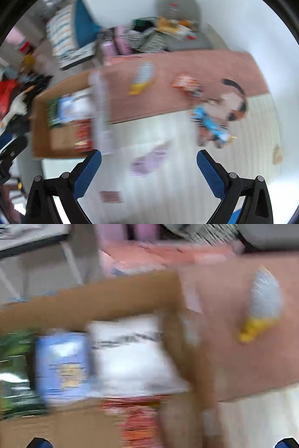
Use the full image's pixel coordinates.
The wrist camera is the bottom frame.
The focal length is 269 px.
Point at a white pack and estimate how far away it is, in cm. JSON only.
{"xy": [132, 355], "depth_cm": 31.8}
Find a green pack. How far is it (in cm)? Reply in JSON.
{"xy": [14, 373], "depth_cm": 32.6}
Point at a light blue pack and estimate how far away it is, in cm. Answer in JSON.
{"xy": [64, 368], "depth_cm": 34.8}
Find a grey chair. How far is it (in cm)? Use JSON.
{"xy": [290, 233], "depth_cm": 81.3}
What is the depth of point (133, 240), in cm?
90.8
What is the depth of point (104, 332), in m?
0.335
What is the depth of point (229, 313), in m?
0.404
